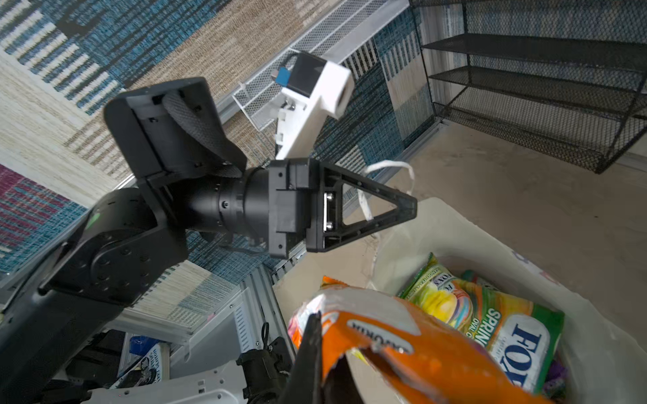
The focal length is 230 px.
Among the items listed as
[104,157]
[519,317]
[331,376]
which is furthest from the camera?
[104,157]

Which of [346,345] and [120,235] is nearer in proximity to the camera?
[346,345]

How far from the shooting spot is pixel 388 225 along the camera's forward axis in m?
0.18

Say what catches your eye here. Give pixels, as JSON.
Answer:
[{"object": "orange snack packet", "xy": [420, 352]}]

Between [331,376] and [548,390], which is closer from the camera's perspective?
[331,376]

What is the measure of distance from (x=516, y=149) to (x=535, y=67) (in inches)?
6.21

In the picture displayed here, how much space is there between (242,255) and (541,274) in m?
0.63

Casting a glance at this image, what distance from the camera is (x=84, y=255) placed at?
15.7cm

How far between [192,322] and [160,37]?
68.9 centimetres

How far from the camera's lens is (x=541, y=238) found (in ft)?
1.34

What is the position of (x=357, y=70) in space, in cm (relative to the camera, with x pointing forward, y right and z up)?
(54.9, 9.1, 29.1)

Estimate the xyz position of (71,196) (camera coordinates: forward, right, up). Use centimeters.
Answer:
(41.4, -45.2, 0.5)

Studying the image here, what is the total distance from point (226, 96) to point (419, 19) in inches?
19.61

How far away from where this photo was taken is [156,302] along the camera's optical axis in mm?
602

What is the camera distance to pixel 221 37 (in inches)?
15.93

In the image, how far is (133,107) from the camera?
5.92 inches

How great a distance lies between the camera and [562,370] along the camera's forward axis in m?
0.22

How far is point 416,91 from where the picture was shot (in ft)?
2.17
